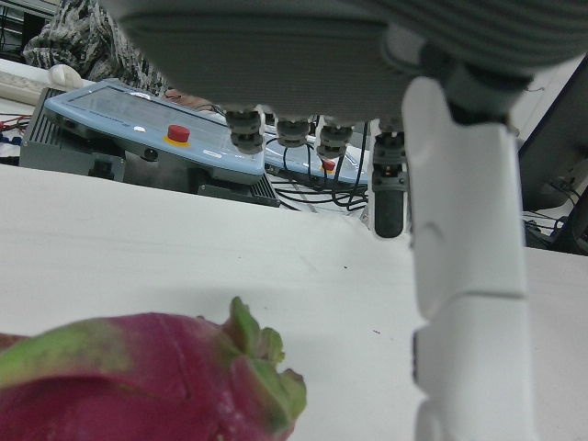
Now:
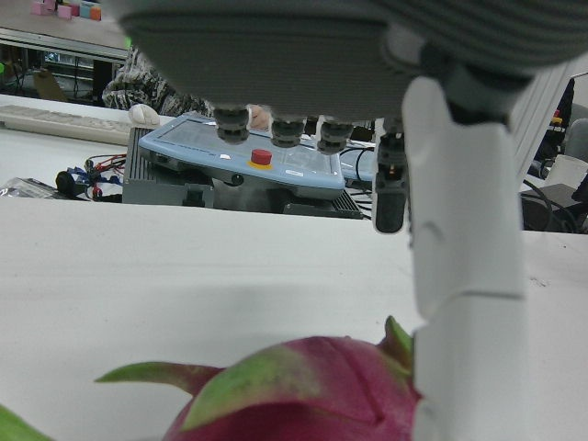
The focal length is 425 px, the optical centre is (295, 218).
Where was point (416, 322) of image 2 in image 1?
[305, 310]
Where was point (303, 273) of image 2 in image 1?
[200, 254]
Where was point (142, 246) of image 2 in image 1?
[23, 212]
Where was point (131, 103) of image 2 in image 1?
[55, 63]
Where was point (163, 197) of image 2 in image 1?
[67, 165]
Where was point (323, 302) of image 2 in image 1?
[214, 285]
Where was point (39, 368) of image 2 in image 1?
out of view
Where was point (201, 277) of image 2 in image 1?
[85, 249]
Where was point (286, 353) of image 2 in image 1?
[102, 326]
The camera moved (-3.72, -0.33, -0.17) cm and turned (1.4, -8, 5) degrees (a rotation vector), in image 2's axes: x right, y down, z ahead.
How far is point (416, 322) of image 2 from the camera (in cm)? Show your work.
Same point in image 1: (305, 310)
Lens distortion: small
Without the rotation = (305, 310) rotated by (-1.4, 8, -5) degrees = (374, 318)
Shift in x = 374 - 416 = -42 px
Pixels from centre = 374 - 295 = 79 px
Depth = (focal length * move right - pixels from centre * move ahead) / shift = (425 * (-3.72) - 79 * (-0.17)) / (-42) = (-1581 - (-13.43)) / (-42) = -1567.57 / (-42) = 37.3 cm
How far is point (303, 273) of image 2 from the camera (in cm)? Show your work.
Same point in image 1: (200, 254)
Lens distortion: small
Without the rotation = (200, 254) rotated by (-1.4, 8, -5) degrees = (264, 269)
Shift in x = 264 - 303 = -39 px
Pixels from centre = 264 - 295 = -31 px
Depth = (focal length * move right - pixels from centre * move ahead) / shift = (425 * (-3.72) - (-31) * (-0.17)) / (-39) = (-1581 - 5.27) / (-39) = -1586.27 / (-39) = 40.7 cm
